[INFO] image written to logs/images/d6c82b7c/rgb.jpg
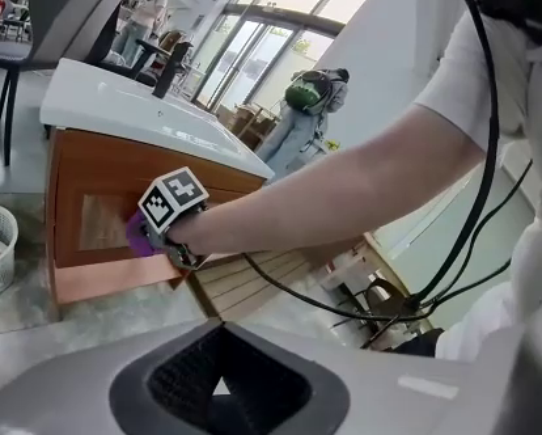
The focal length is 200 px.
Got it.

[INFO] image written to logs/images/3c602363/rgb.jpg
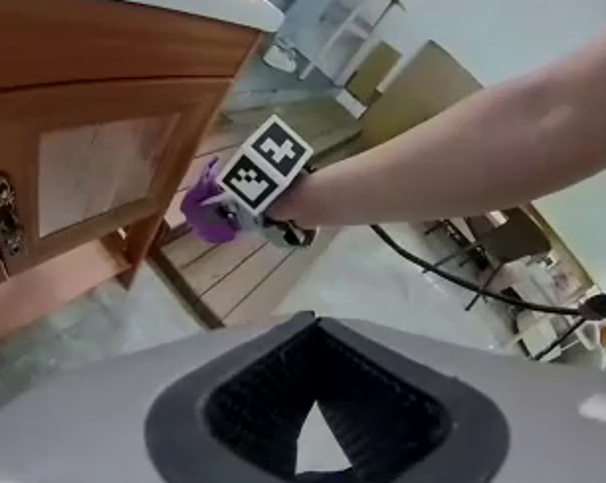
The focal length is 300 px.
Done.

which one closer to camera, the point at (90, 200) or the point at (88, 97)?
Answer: point at (88, 97)
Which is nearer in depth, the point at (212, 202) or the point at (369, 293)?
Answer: point at (212, 202)
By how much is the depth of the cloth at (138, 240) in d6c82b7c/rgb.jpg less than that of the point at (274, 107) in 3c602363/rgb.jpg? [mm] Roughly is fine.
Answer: 1108
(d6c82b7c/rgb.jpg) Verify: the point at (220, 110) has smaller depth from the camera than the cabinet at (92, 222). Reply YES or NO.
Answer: NO
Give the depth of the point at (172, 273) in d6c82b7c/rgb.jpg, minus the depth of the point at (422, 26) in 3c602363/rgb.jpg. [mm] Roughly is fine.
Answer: -889
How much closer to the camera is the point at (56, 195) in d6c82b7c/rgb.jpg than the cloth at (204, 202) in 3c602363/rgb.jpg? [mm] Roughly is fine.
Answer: 199
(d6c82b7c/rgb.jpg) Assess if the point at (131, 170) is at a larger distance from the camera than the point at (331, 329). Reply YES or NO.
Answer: NO
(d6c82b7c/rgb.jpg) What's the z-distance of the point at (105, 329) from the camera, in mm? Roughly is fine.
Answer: 544
